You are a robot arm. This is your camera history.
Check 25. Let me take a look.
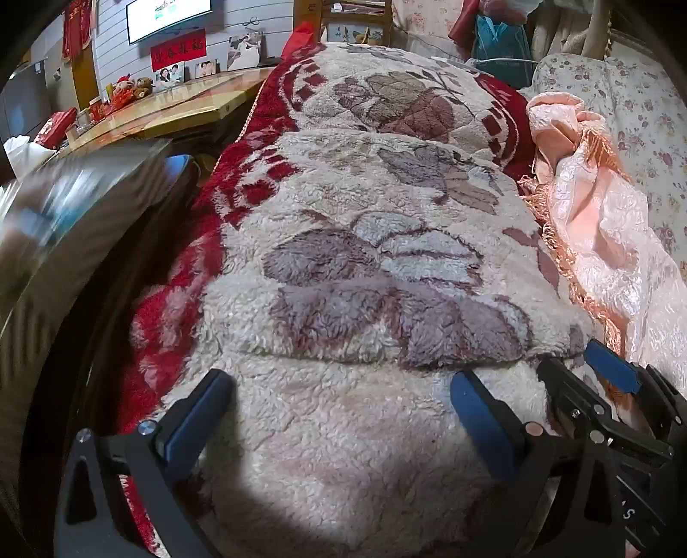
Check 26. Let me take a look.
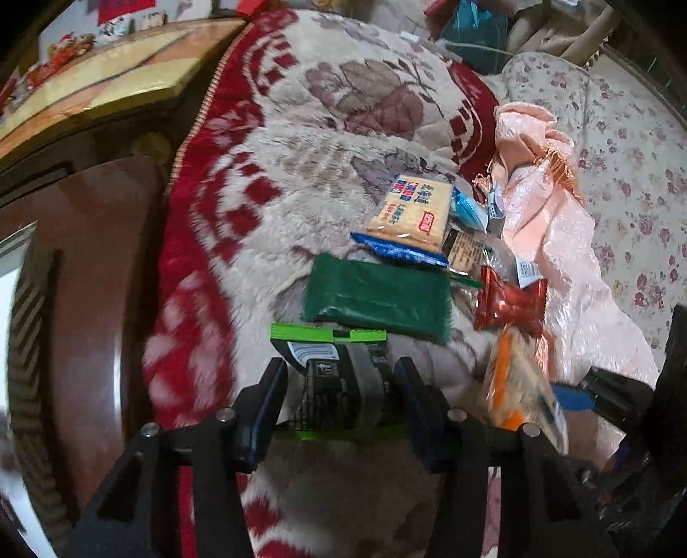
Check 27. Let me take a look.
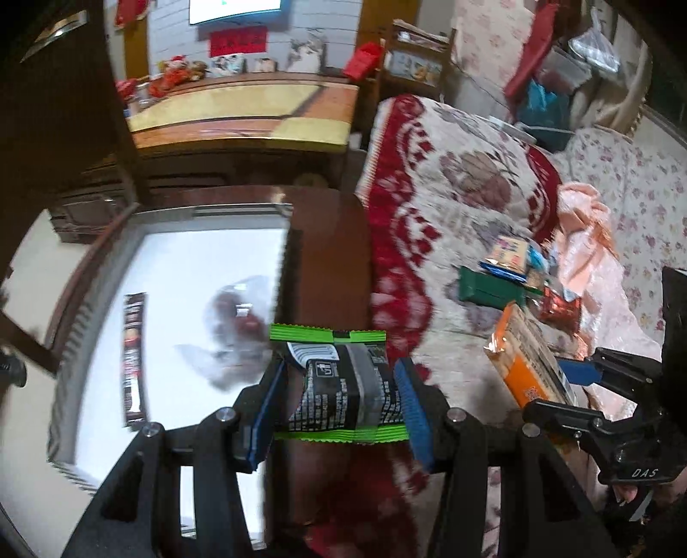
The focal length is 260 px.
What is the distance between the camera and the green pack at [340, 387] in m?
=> 0.098
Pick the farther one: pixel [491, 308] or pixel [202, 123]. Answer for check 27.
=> pixel [202, 123]
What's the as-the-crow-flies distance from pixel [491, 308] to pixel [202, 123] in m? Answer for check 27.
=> 0.755
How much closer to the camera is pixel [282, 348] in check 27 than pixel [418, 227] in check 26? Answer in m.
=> 0.059
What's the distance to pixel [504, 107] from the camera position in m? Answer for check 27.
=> 0.866
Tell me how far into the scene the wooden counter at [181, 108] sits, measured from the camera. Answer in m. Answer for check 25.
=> 0.357
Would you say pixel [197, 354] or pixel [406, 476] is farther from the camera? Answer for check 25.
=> pixel [197, 354]
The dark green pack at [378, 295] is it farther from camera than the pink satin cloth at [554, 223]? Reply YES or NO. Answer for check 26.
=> NO
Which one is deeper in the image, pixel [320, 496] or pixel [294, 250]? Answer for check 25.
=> pixel [294, 250]
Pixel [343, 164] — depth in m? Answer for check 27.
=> 0.521
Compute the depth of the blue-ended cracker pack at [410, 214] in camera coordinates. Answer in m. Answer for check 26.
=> 0.190
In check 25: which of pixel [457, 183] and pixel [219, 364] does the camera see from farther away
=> pixel [457, 183]
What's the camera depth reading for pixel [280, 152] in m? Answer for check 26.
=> 0.220
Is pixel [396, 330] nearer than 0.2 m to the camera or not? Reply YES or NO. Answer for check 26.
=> YES
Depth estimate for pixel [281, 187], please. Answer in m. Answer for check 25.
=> 0.185
